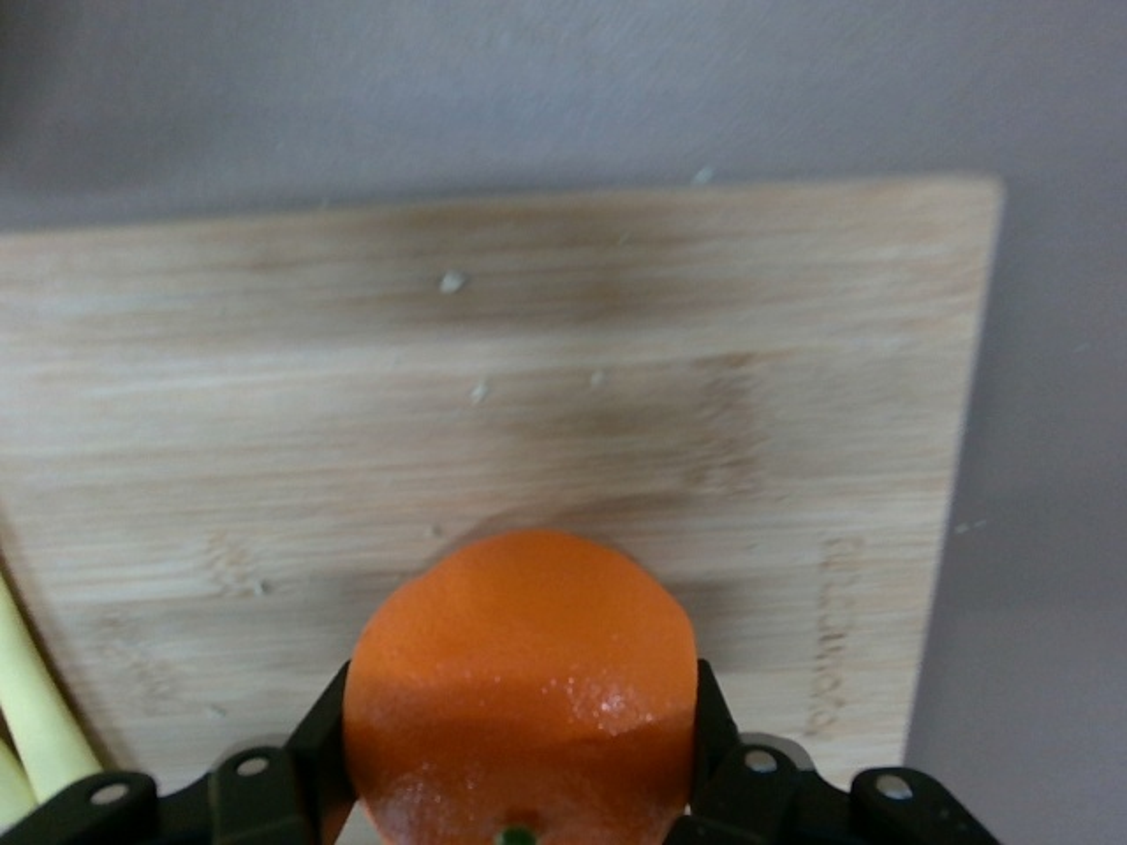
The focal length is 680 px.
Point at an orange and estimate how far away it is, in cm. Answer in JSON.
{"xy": [522, 685], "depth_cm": 12.1}
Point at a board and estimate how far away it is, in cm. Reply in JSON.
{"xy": [259, 414], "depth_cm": 15.3}
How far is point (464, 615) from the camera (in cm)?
13.0
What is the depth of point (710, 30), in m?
0.138
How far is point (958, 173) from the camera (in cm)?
15.0
